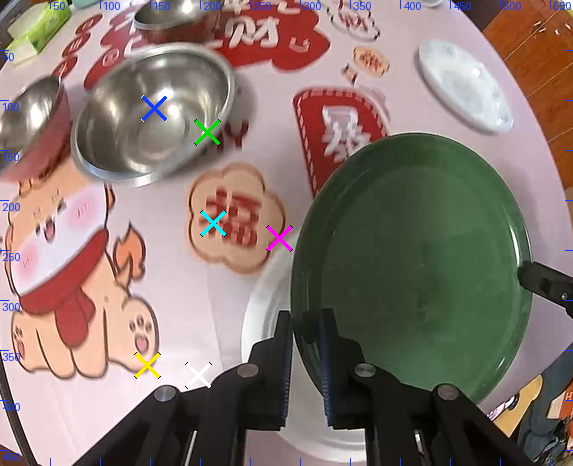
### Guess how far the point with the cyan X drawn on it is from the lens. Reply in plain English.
Seen from the camera, the point with the cyan X drawn on it lies at a depth of 22.0 centimeters.

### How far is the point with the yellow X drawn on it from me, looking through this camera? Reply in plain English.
The distance from the camera to the point with the yellow X drawn on it is 18.4 centimeters.

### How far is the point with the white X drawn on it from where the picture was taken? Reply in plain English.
The point with the white X drawn on it has a depth from the camera of 18.8 centimeters.

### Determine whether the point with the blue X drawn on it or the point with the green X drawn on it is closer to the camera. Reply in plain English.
Of the point with the blue X drawn on it and the point with the green X drawn on it, the shallower in depth is the point with the green X drawn on it.

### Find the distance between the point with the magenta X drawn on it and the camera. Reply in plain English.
The point with the magenta X drawn on it is at a depth of 22.3 centimeters.

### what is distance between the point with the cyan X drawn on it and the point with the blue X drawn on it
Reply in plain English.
The straight-line distance between the point with the cyan X drawn on it and the point with the blue X drawn on it is 14.8 centimeters.

